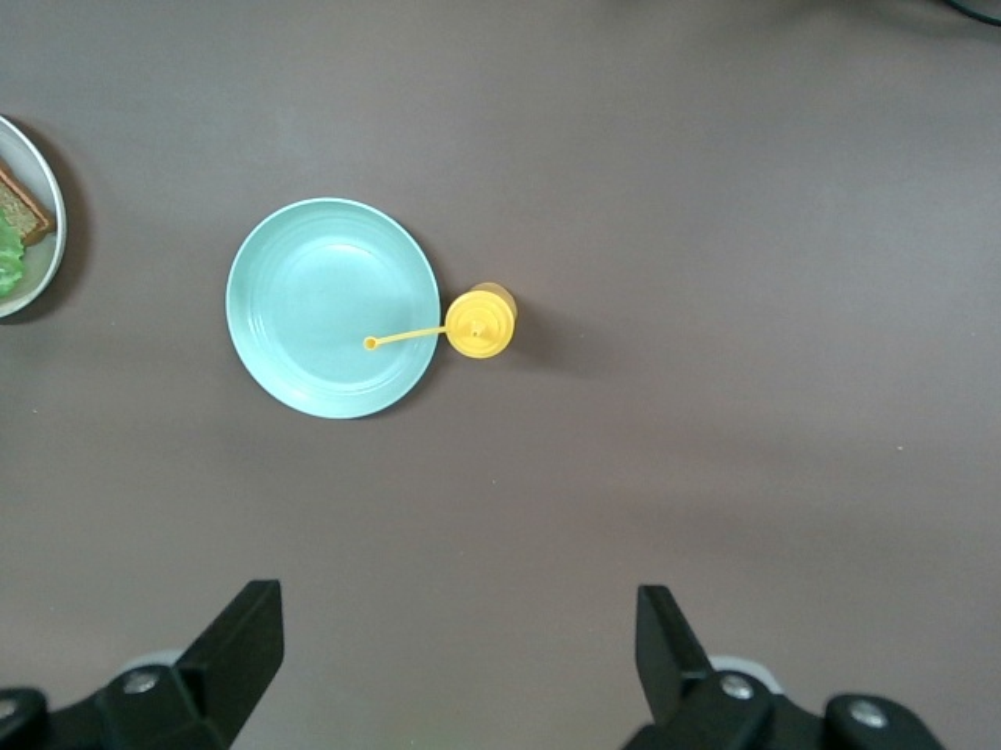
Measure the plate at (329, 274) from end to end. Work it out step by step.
True size ≈ 19.8 cm
Endpoints: (333, 199), (333, 417)
Size in the image = 417 - 199 = 218 px
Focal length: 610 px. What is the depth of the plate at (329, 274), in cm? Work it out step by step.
Distance from the camera = focal length * true size / size in the image = 610 * 19.8 / 218 = 55.4 cm
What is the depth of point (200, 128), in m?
0.550
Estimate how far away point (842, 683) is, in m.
0.605
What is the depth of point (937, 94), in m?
0.502
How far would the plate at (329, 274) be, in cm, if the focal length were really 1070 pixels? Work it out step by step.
Distance from the camera = focal length * true size / size in the image = 1070 * 19.8 / 218 = 97.2 cm
